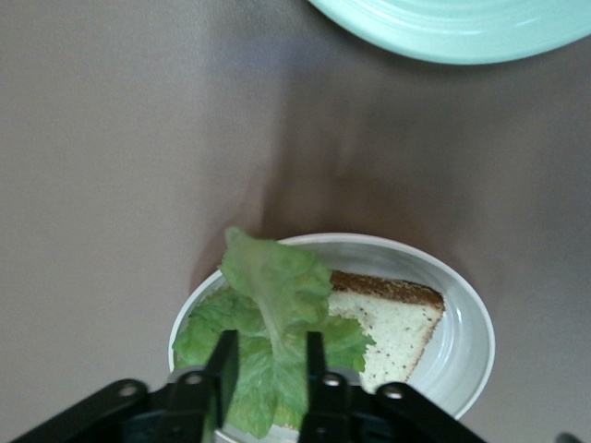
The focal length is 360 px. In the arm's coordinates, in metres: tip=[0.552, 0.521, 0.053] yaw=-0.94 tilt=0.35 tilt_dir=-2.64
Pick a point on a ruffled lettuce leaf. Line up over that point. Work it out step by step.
Ruffled lettuce leaf: pixel (273, 293)
Going straight down, the gripper lands at: (274, 353)
Offset right in the image: about 0.000 m
Offset up in the image: about 0.026 m
Image right, in the arm's axes = (cos(yaw), sin(yaw)) = (cos(-0.94), sin(-0.94)) = (0.590, -0.808)
Image up, in the arm's axes = (-sin(yaw), cos(yaw)) = (0.808, 0.590)
Move = offset right * image right + offset up * image up = 0.000 * (0.590, -0.808) + 0.026 * (0.808, 0.590) = (0.021, 0.015) m
Target = tip + move = (0.552, 0.521) + (0.021, 0.015) = (0.573, 0.536) m
Length of the move = sqrt(0.021^2 + 0.015^2) = 0.026 m
Lined up to begin with (within 0.02 m)? 0.026 >= 0.02, so no
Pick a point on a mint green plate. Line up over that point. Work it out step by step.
Mint green plate: pixel (461, 28)
Going straight down, the gripper lands at: (274, 353)
Offset right in the image: about 0.076 m
Offset up in the image: about 0.131 m
Image right, in the arm's axes = (cos(yaw), sin(yaw)) = (cos(-0.94), sin(-0.94)) = (0.590, -0.808)
Image up, in the arm's axes = (-sin(yaw), cos(yaw)) = (0.808, 0.590)
Move = offset right * image right + offset up * image up = 0.076 * (0.590, -0.808) + 0.131 * (0.808, 0.590) = (0.151, 0.016) m
Target = tip + move = (0.552, 0.521) + (0.151, 0.016) = (0.703, 0.537) m
Length of the move = sqrt(0.151^2 + 0.016^2) = 0.152 m
Lined up to begin with (within 0.02 m)? 0.152 >= 0.02, so no
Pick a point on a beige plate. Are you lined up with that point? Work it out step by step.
Beige plate: pixel (464, 343)
Going straight down, the gripper lands at: (274, 353)
Offset right in the image: about 0.112 m
Offset up in the image: about -0.041 m, after correcting for the viewing angle (in raw pixels, the point is above the landing spot)
Image right, in the arm's axes = (cos(yaw), sin(yaw)) = (cos(-0.94), sin(-0.94)) = (0.590, -0.808)
Image up, in the arm's axes = (-sin(yaw), cos(yaw)) = (0.808, 0.590)
Move = offset right * image right + offset up * image up = 0.112 * (0.590, -0.808) + (-0.041) * (0.808, 0.590) = (0.033, -0.115) m
Target = tip + move = (0.552, 0.521) + (0.033, -0.115) = (0.585, 0.406) m
Length of the move = sqrt(0.033^2 + (-0.115)^2) = 0.120 m
Lined up (within 0.02 m)? 0.120 >= 0.02, so no
